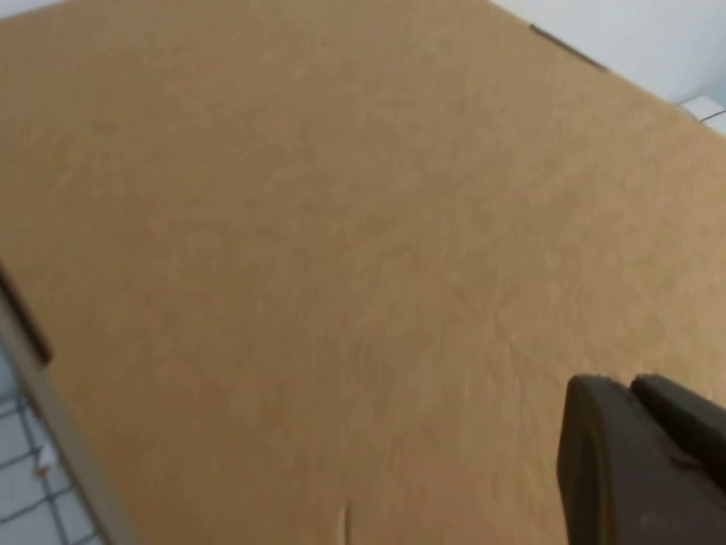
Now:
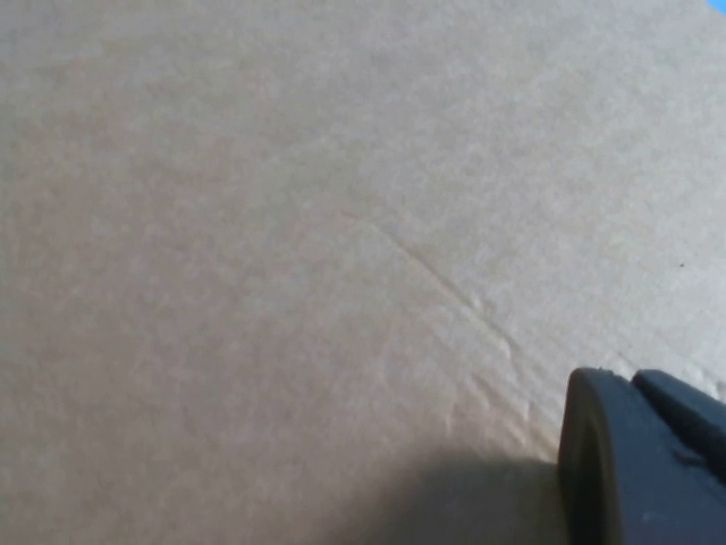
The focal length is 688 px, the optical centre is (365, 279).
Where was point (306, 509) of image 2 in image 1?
[391, 426]
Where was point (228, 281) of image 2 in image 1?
[350, 308]
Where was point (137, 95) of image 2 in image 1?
[300, 207]
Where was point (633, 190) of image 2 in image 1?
[620, 250]
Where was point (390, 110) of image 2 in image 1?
[453, 207]
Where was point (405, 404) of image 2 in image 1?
[451, 376]
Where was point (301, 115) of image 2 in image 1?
[396, 212]
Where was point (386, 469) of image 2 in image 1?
[438, 409]
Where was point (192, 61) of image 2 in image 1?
[332, 185]
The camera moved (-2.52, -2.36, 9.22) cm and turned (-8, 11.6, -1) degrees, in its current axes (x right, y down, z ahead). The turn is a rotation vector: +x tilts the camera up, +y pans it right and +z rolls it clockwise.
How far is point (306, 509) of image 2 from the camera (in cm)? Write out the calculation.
Match in image 1: (391, 426)
Lens distortion: small
Corrected for the turn = (391, 426) rotated by (8, -11.6, 1) degrees = (250, 328)
Disparity in y = 328 - 509 = -181 px
Pixels from centre = 328 - 279 = 49 px
Depth = (focal length * move down - pixels from centre * move ahead) / disparity = (688 * (-2.36) - 49 * 9.22) / (-181) = (-1623.68 - 451.78) / (-181) = -2075.46 / (-181) = 11.5 cm
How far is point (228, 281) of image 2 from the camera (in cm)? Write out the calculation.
Match in image 1: (350, 308)
Lens distortion: small
Corrected for the turn = (350, 308) rotated by (8, -11.6, 1) degrees = (208, 209)
Disparity in y = 209 - 281 = -72 px
Pixels from centre = 209 - 279 = -70 px
Depth = (focal length * move down - pixels from centre * move ahead) / disparity = (688 * (-2.36) - (-70) * 9.22) / (-72) = (-1623.68 - (-645.4)) / (-72) = -978.28 / (-72) = 13.6 cm
